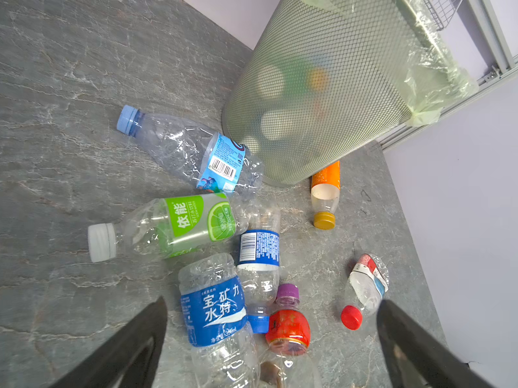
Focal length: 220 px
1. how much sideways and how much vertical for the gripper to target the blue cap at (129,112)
left 15.9 cm; up 4.9 cm
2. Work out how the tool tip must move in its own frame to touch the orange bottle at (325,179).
right 12.7 cm; down 9.4 cm; forward 34.7 cm
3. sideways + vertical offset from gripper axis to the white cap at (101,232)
left 14.8 cm; down 3.3 cm
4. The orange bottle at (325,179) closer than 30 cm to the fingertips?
no
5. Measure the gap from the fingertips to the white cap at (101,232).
18.3 cm
